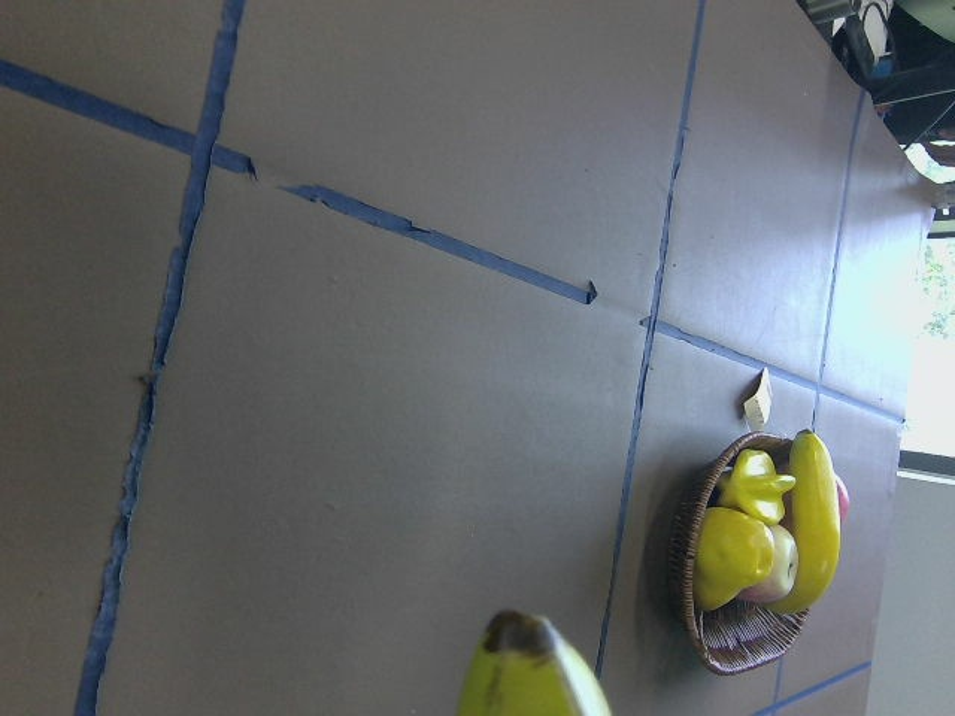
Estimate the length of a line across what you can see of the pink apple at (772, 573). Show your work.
Physical span ~ 6.9 cm
Endpoints: (760, 601), (791, 534)
Span in pixels = sqrt((791 - 760)**2 + (601 - 534)**2) = 74 px
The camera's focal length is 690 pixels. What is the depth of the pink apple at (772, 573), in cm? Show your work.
Distance from the camera = focal length * physical span / span in pixels = 690 * 6.9 / 74 = 64.3 cm
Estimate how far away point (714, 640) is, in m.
0.653
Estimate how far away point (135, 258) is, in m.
0.302
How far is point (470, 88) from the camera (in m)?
0.432
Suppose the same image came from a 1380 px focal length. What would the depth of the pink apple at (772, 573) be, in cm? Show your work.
Distance from the camera = focal length * physical span / span in pixels = 1380 * 6.9 / 74 = 128.7 cm
